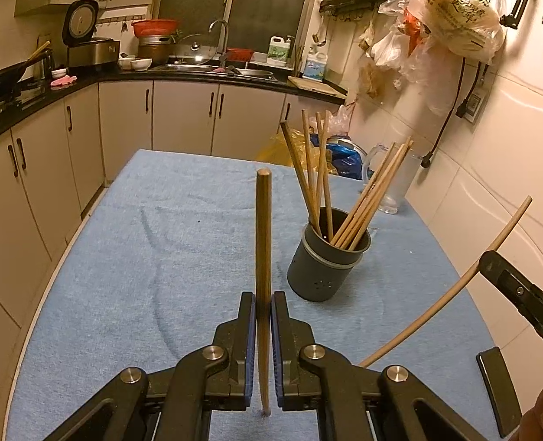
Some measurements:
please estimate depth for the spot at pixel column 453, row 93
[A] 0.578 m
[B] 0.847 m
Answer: [A]
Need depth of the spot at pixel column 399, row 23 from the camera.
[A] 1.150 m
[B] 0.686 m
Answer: [B]
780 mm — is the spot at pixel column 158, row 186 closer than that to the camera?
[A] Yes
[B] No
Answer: [A]
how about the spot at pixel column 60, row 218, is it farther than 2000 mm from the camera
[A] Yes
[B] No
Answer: [B]
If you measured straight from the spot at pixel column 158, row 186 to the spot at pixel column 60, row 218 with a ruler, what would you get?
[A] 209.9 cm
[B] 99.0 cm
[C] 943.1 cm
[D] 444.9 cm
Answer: [B]
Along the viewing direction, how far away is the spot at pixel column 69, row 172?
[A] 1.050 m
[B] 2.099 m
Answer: [A]
